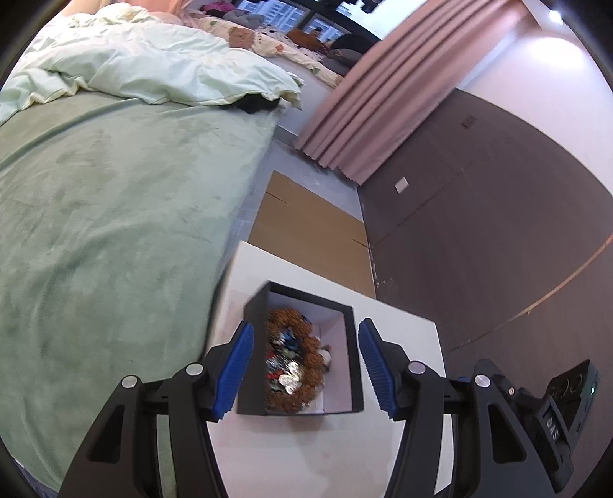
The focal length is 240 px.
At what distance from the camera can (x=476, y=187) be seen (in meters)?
0.828

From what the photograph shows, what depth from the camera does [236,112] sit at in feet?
1.688

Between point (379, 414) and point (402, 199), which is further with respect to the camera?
point (402, 199)

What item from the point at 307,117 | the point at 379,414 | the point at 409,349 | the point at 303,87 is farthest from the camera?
the point at 307,117

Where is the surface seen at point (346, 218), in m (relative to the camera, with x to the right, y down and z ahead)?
(0.248, -0.275, 1.440)

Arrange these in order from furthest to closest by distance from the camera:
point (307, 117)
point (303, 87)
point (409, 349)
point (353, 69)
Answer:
point (307, 117)
point (303, 87)
point (353, 69)
point (409, 349)

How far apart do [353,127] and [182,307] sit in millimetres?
1515

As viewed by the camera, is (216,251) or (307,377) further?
(216,251)

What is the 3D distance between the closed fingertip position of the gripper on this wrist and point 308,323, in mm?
110

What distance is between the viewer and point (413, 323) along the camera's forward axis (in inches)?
16.43

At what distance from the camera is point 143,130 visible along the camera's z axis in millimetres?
289

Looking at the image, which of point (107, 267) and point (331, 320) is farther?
point (331, 320)

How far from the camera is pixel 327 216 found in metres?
1.333

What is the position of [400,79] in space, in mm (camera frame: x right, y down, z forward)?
(583, -1131, 1043)

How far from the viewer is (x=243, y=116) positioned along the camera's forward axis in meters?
0.529

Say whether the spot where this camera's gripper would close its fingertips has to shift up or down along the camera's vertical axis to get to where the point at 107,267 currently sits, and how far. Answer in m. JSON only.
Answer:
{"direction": "up", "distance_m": 0.029}

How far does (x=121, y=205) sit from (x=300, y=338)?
0.259 m

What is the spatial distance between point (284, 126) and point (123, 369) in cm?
173.6

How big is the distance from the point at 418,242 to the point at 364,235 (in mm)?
438

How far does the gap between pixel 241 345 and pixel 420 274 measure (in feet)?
3.417

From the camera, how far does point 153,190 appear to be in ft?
0.821

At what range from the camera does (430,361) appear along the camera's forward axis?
38.2cm

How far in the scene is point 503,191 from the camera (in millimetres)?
694

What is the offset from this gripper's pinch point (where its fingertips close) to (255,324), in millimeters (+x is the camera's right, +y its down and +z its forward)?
(-45, 20, 70)

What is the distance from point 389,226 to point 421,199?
10.11 inches

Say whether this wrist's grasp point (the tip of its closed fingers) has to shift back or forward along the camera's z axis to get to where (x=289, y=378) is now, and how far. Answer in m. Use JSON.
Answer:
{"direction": "forward", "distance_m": 0.083}

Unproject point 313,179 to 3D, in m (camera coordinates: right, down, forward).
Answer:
(0.043, -0.554, 1.497)
